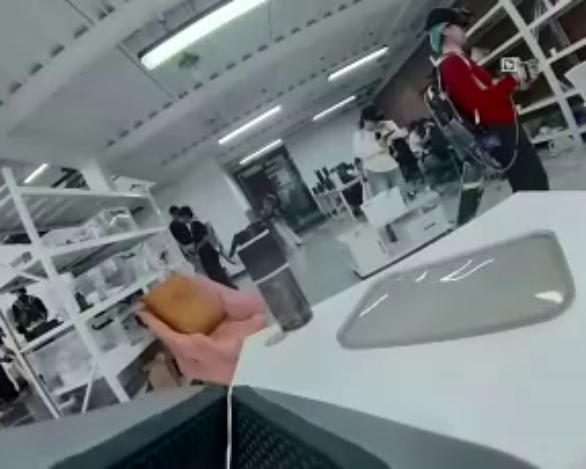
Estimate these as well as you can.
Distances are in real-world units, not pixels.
From the point at (x=402, y=402) to the point at (x=357, y=259) it is 2.6 m.
Of the point at (x=384, y=62) and the point at (x=357, y=259), the shallower in depth is the point at (x=357, y=259).
From where the picture was taken, the point at (x=402, y=402) is about 0.3 m away.
The Euclidean distance from the point at (x=384, y=62) to the point at (x=462, y=418) measures 6.4 m.
